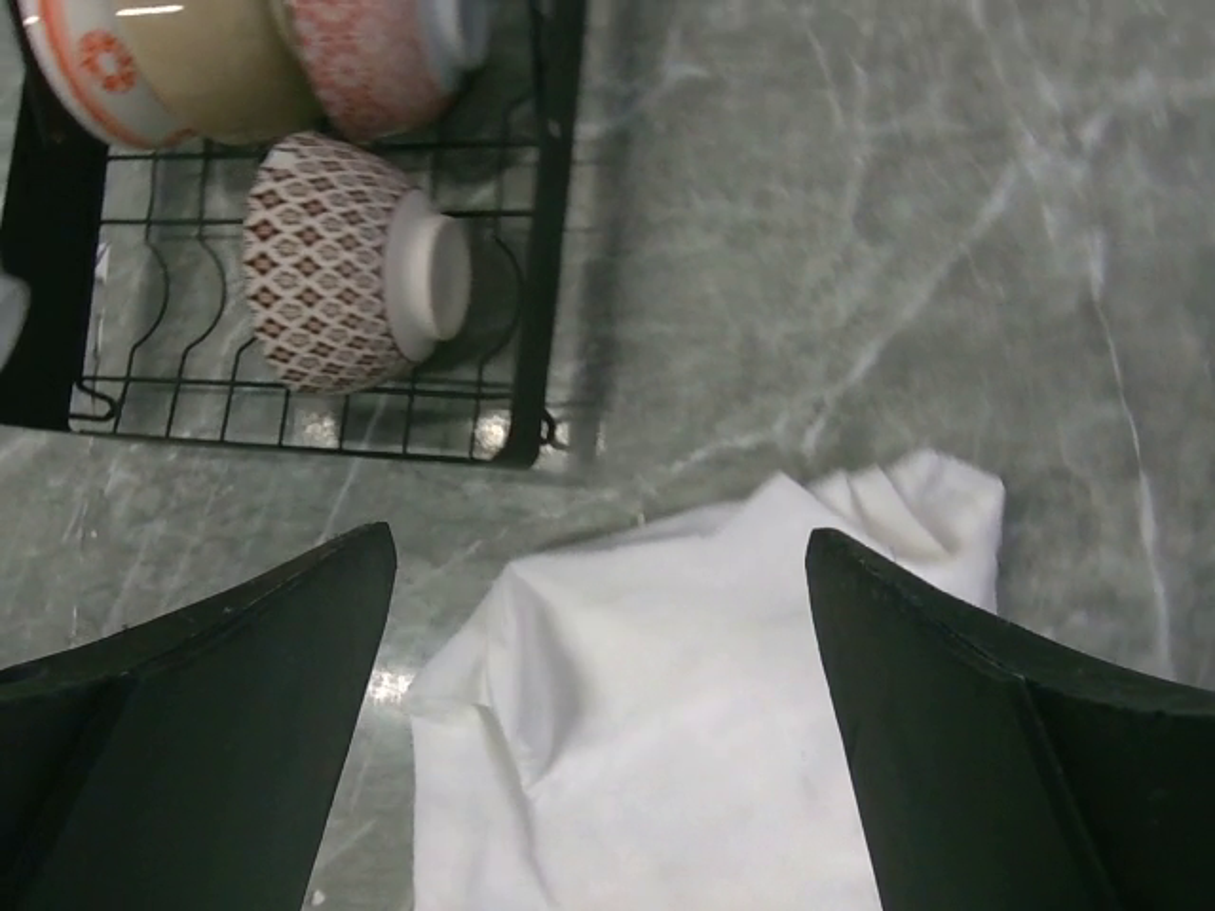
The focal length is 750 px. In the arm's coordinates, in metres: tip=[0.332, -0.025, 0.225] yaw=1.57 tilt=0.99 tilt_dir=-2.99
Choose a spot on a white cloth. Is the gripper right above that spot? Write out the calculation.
White cloth: at (627, 735)
Going straight down, the gripper lands at: (704, 534)
Gap right in the image ≈ -0.043 m
Gap up in the image ≈ -0.094 m
Image right, in the arm's axes = (cos(yaw), sin(yaw)) = (cos(1.57), sin(1.57)) = (0.001, 1.000)
Image up, in the arm's axes = (-sin(yaw), cos(yaw)) = (-1.000, 0.001)
Move = gap right × image right + gap up × image up = -0.043 × (0.001, 1.000) + (-0.094) × (-1.000, 0.001) = (0.094, -0.043) m
Goal = tip + move = (0.332, -0.025) + (0.094, -0.043) = (0.426, -0.068) m
Distance to move = √(0.094² + (-0.043)²) = 0.103 m
Lined up (within 0.02 m)? 0.103 ≥ 0.02, so no
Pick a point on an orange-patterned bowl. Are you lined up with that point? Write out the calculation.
Orange-patterned bowl: at (86, 61)
Going straight down, the gripper lands at: (704, 534)
Gap right in the image ≈ -0.273 m
Gap up in the image ≈ 0.214 m
Image right, in the arm's axes = (cos(yaw), sin(yaw)) = (cos(1.57), sin(1.57)) = (0.001, 1.000)
Image up, in the arm's axes = (-sin(yaw), cos(yaw)) = (-1.000, 0.001)
Move = gap right × image right + gap up × image up = -0.273 × (0.001, 1.000) + 0.214 × (-1.000, 0.001) = (-0.214, -0.273) m
Goal = tip + move = (0.332, -0.025) + (-0.214, -0.273) = (0.118, -0.298) m
Distance to move = √((-0.214)² + (-0.273)²) = 0.347 m
Lined up (within 0.02 m)? 0.347 ≥ 0.02, so no
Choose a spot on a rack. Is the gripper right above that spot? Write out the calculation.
Rack: at (137, 350)
Going straight down, the gripper lands at: (704, 534)
Gap right in the image ≈ -0.342 m
Gap up in the image ≈ 0.107 m
Image right, in the arm's axes = (cos(yaw), sin(yaw)) = (cos(1.57), sin(1.57)) = (0.001, 1.000)
Image up, in the arm's axes = (-sin(yaw), cos(yaw)) = (-1.000, 0.001)
Move = gap right × image right + gap up × image up = -0.342 × (0.001, 1.000) + 0.107 × (-1.000, 0.001) = (-0.107, -0.342) m
Goal = tip + move = (0.332, -0.025) + (-0.107, -0.342) = (0.225, -0.367) m
Distance to move = √((-0.107)² + (-0.342)²) = 0.358 m
Lined up (within 0.02 m)? 0.358 ≥ 0.02, so no
